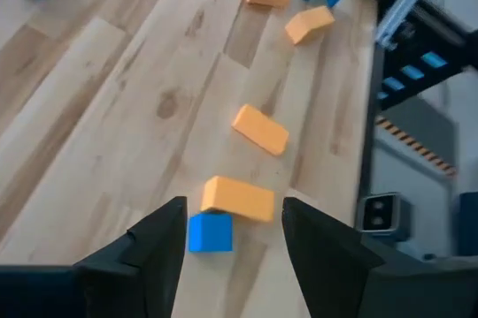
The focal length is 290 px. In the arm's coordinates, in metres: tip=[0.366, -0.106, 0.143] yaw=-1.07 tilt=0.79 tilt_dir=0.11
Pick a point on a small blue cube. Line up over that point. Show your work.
Small blue cube: pixel (211, 233)
Going straight down, the gripper lands at: (161, 245)
Error right in the picture ≈ 0.036 m
Error up in the picture ≈ 0.009 m
Picture right, in the arm's axes = (cos(yaw), sin(yaw)) = (cos(-1.07), sin(-1.07)) = (0.480, -0.877)
Picture up, in the arm's axes = (-sin(yaw), cos(yaw)) = (0.877, 0.480)
Move = error right × picture right + error up × picture up = 0.036 × (0.480, -0.877) + 0.009 × (0.877, 0.480) = (0.025, -0.027) m
Goal = tip + move = (0.366, -0.106) + (0.025, -0.027) = (0.391, -0.133) m
Distance to move = √(0.025² + (-0.027)²) = 0.037 m
Lined up before moving (within 0.02 m)? 0.037 ≥ 0.02, so no
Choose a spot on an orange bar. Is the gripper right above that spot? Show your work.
Orange bar: pixel (237, 196)
Going straight down, the gripper lands at: (161, 245)
Error right in the picture ≈ 0.060 m
Error up in the picture ≈ 0.041 m
Picture right, in the arm's axes = (cos(yaw), sin(yaw)) = (cos(-1.07), sin(-1.07)) = (0.480, -0.877)
Picture up, in the arm's axes = (-sin(yaw), cos(yaw)) = (0.877, 0.480)
Move = error right × picture right + error up × picture up = 0.060 × (0.480, -0.877) + 0.041 × (0.877, 0.480) = (0.065, -0.033) m
Goal = tip + move = (0.366, -0.106) + (0.065, -0.033) = (0.431, -0.139) m
Distance to move = √(0.065² + (-0.033)²) = 0.073 m
Lined up (within 0.02 m)? 0.073 ≥ 0.02, so no
